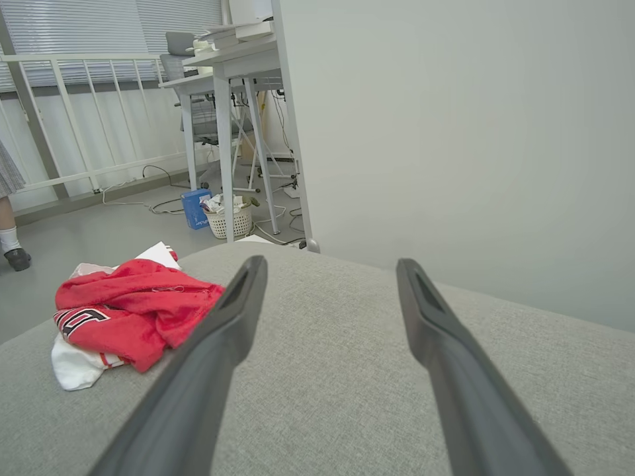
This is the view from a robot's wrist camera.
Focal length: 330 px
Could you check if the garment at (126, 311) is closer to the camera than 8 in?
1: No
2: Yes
1
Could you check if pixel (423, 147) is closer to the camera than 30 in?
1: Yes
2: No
1
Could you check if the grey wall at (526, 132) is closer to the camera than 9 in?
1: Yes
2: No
2
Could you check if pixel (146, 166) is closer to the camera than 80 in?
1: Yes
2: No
2
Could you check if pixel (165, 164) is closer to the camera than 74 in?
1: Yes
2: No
2
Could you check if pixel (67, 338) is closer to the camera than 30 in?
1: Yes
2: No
1
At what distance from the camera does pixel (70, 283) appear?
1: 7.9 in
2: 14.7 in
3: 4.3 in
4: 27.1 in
2
